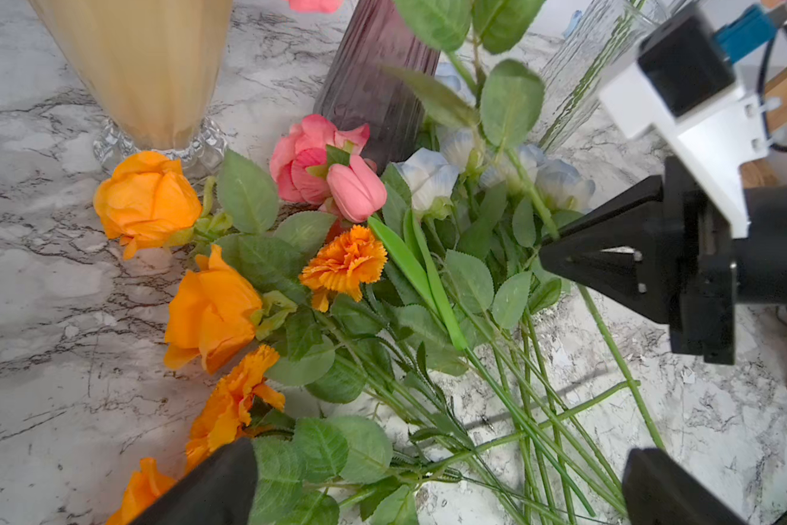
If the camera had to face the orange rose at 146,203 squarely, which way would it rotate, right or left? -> left
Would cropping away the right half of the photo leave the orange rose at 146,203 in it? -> yes
